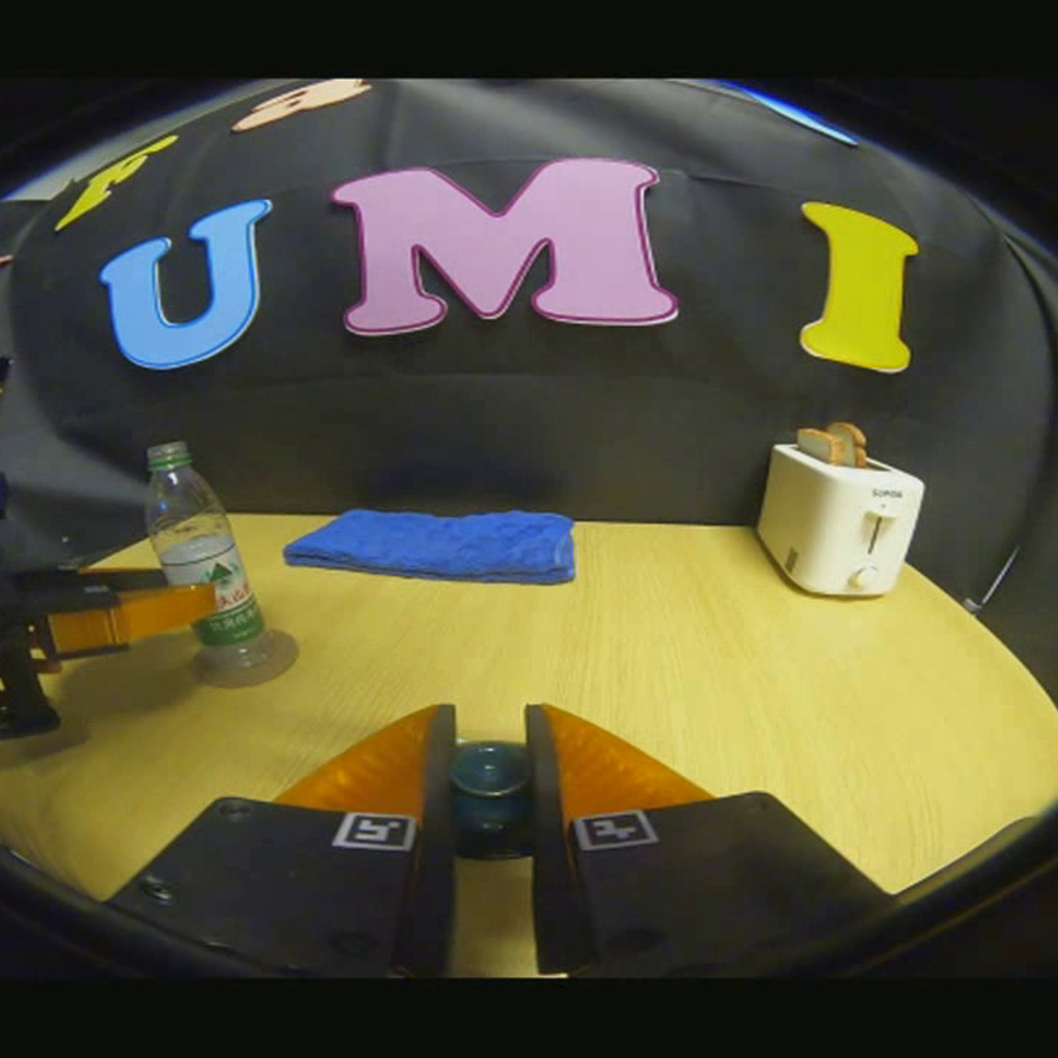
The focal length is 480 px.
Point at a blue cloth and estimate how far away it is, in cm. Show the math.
Location: (507, 548)
Opposite edges: (290, 545), (572, 547)
Span in pixels = sqrt((572 - 290)**2 + (547 - 545)**2) = 282 px
Real span ~ 33.8 cm
Distance = focal length * real span / span in pixels = 480 * 33.8 / 282 = 57.5 cm
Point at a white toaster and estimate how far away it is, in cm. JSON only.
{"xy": [841, 509], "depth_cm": 37.3}
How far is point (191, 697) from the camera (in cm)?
33.1
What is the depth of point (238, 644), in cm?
35.7
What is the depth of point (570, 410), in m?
0.549
